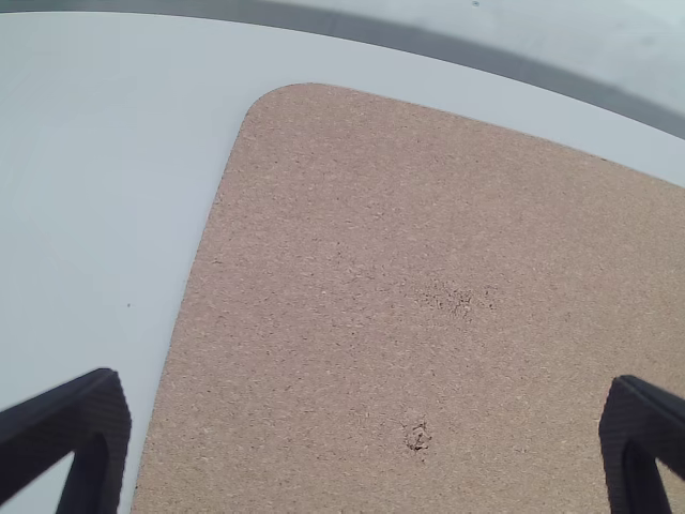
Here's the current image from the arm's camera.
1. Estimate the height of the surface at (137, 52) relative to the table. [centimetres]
about 0.0 cm
